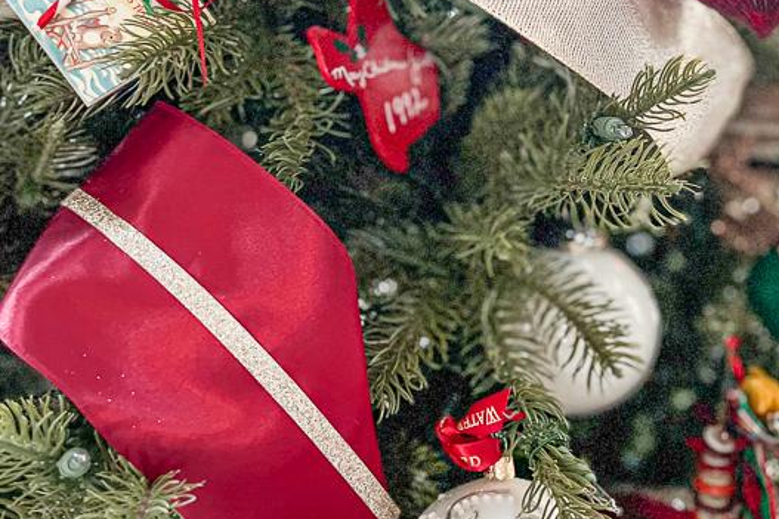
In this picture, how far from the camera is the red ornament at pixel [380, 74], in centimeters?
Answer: 51.4 centimeters
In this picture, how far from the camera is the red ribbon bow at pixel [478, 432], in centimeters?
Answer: 45.9 centimeters
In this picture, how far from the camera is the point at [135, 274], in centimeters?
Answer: 44.9 centimeters
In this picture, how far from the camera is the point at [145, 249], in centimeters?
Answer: 45.1 centimeters
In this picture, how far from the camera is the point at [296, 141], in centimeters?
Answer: 48.1 centimeters
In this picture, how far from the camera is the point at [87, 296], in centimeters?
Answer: 45.0 centimeters
